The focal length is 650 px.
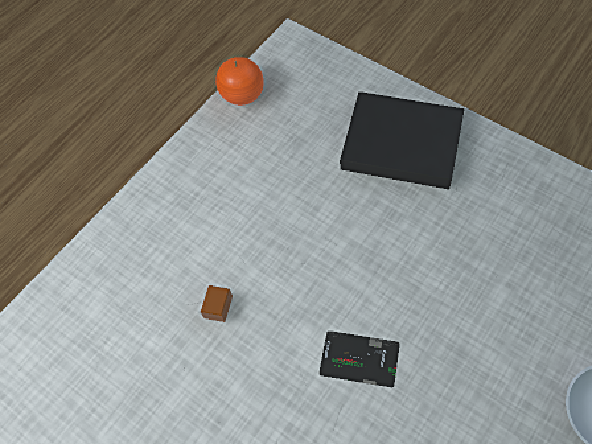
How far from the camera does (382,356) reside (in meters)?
0.744

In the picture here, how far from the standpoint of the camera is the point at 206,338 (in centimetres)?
77.2

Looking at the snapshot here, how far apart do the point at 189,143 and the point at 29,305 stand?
292 millimetres

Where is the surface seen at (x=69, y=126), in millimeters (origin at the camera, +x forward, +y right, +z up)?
(2127, -721, 305)

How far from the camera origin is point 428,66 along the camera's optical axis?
7.009ft

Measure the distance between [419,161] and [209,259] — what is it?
0.295m

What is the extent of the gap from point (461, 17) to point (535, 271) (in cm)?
166.2

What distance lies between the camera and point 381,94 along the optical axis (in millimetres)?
926

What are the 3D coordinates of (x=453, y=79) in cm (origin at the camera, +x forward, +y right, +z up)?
(210.2, 51.3, 46.1)

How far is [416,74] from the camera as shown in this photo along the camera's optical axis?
2.124 m

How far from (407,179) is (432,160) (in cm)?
4.0

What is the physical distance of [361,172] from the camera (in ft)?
2.826

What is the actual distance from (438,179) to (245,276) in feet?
0.897

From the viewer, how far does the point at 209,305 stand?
765 millimetres

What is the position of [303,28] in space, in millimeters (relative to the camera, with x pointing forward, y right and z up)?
(997, 12, 294)

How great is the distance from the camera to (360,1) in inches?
90.51

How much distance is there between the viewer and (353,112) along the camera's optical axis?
34.77 inches
